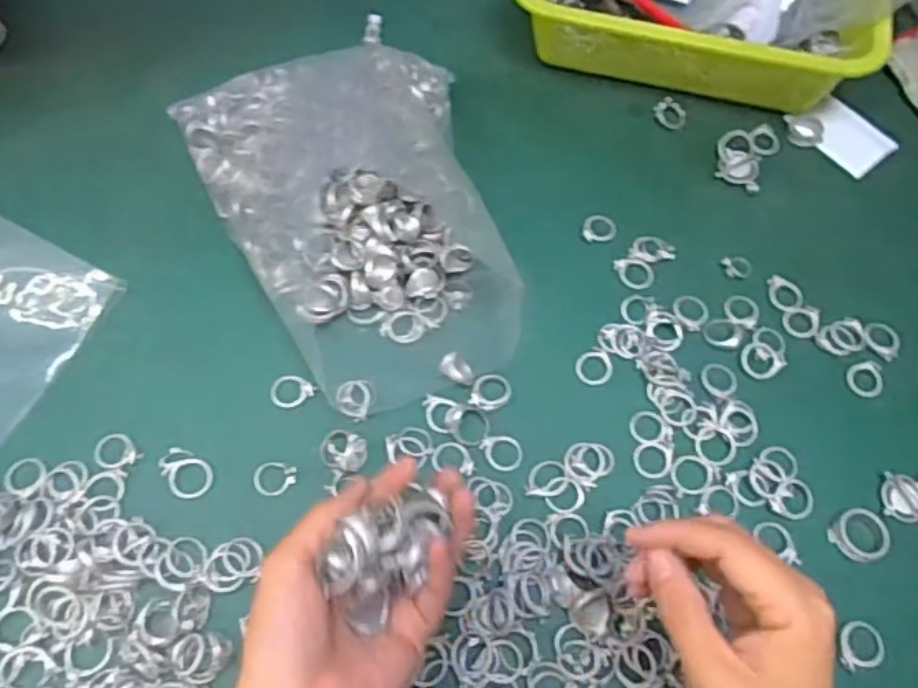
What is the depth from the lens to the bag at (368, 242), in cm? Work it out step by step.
Edges: (292, 61), (439, 392)
True size across the line of sight ≈ 23.7 cm
Size in pixels = √((439 − 292)² + (392 − 61)²) = 362 px
Focal length ≈ 760 px
Distance = focal length × true size / size in pixels = 760 × 23.7 / 362 = 49.8 cm
